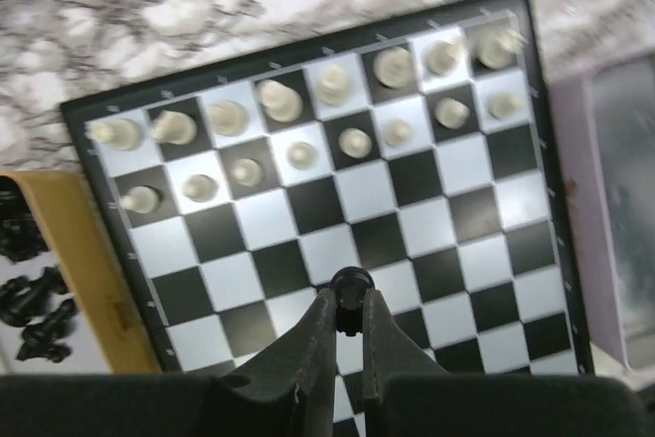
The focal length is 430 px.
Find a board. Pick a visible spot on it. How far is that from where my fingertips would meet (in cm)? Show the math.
Where the fingertips would meet: pixel (351, 298), depth: about 14.9 cm
Board: pixel (437, 211), depth: about 26.9 cm
Ahead = object depth - fingertip depth = 26.9 - 14.9 = 12.0 cm
Right of the fingertips: about 4.8 cm
Down from the fingertips: about -3.9 cm
Distance = sqrt(ahead^2 + right^2 + down^2) = sqrt(12.0^2 + 4.8^2 + (-3.9)^2) = 13.5 cm
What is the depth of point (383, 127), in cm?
25.6
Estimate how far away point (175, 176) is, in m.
0.251
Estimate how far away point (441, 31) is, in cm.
24.9
